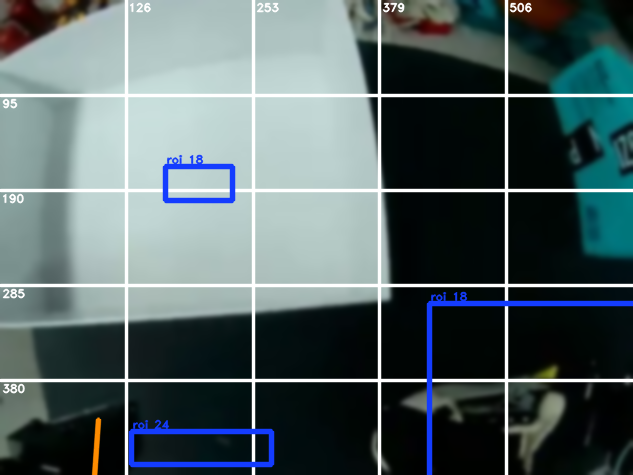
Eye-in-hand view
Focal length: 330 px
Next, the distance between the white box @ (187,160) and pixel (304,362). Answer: 0.255 meters
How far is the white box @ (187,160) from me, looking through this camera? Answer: 0.343 meters
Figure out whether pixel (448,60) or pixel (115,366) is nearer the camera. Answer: pixel (115,366)
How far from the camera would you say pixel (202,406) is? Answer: 0.315 meters
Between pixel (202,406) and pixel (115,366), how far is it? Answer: 0.116 meters
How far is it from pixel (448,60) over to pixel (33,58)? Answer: 0.516 meters
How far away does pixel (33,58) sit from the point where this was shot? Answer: 0.227 meters
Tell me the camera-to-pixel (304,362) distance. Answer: 0.331 meters
